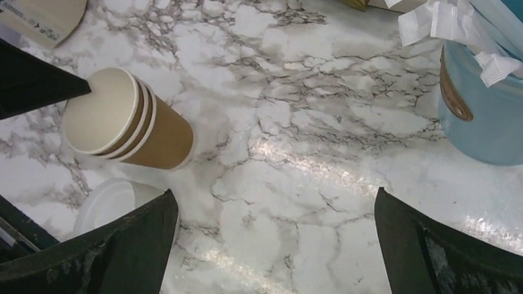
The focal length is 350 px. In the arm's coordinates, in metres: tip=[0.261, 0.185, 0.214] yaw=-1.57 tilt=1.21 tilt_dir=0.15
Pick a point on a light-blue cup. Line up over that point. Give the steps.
Light-blue cup: at (511, 122)
Spot straight below the gripper: (358, 237)
Gap right in the picture ~ 0.117 m
Gap up in the picture ~ 0.057 m
Picture right, in the arm's axes = (cos(yaw), sin(yaw)) = (cos(-1.57), sin(-1.57)) = (0.001, -1.000)
Picture up, in the arm's axes = (-sin(yaw), cos(yaw)) = (1.000, 0.001)
Move = gap right * picture right + gap up * picture up = 0.117 * (0.001, -1.000) + 0.057 * (1.000, 0.001) = (0.057, -0.117) m
Goal = tip + move = (0.261, 0.185) + (0.057, -0.117) = (0.318, 0.068) m
Distance to move = sqrt(0.057**2 + (-0.117)**2) = 0.130 m
Already lined up (within 0.02 m)? 0.130 >= 0.02, so no
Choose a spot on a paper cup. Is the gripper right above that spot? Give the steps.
Paper cup: at (98, 120)
Spot straight below the gripper: (358, 237)
Gap right in the picture ~ -0.209 m
Gap up in the picture ~ 0.104 m
Picture right, in the arm's axes = (cos(yaw), sin(yaw)) = (cos(-1.57), sin(-1.57)) = (0.001, -1.000)
Picture up, in the arm's axes = (-sin(yaw), cos(yaw)) = (1.000, 0.001)
Move = gap right * picture right + gap up * picture up = -0.209 * (0.001, -1.000) + 0.104 * (1.000, 0.001) = (0.104, 0.209) m
Goal = tip + move = (0.261, 0.185) + (0.104, 0.209) = (0.365, 0.394) m
Distance to move = sqrt(0.104**2 + 0.209**2) = 0.233 m
Lined up (within 0.02 m)? 0.233 >= 0.02, so no
